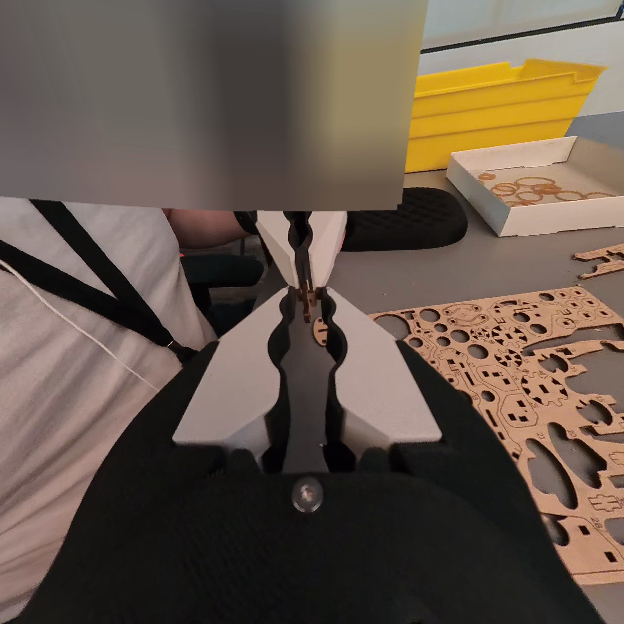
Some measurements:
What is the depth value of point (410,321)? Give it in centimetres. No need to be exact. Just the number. 21
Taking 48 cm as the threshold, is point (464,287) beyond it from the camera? No.
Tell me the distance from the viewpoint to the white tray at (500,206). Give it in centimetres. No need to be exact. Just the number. 28
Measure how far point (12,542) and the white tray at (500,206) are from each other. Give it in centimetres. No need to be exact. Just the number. 47
